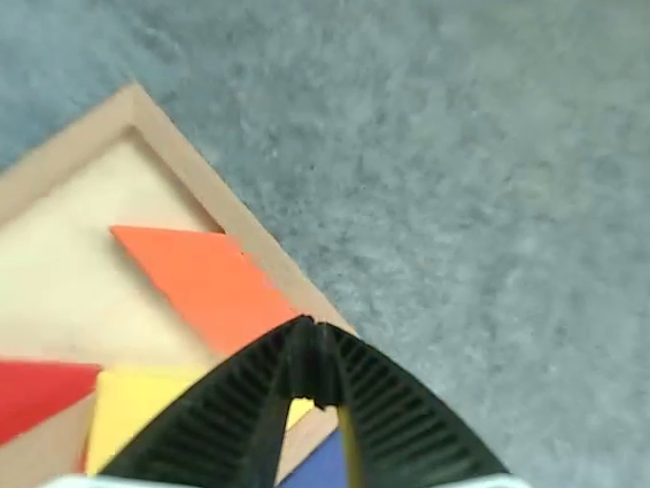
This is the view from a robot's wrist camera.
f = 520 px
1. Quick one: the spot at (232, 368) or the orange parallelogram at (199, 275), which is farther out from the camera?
orange parallelogram at (199, 275)
